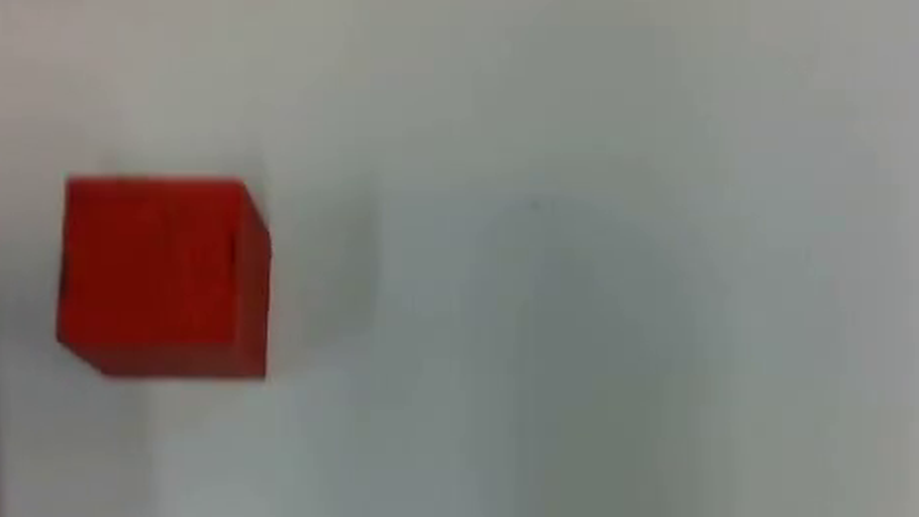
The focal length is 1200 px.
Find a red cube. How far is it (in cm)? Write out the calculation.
Position in the image: (169, 256)
Edges: (62, 275), (268, 278)
Size in pixels = √((268 − 62)² + (278 − 275)²) = 206 px
True size ≈ 6.0 cm
Distance from the camera = focal length × true size / size in pixels = 1200 × 6.0 / 206 = 35.0 cm
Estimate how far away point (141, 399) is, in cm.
37.3
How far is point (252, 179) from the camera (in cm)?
38.7
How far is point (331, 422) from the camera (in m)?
0.371
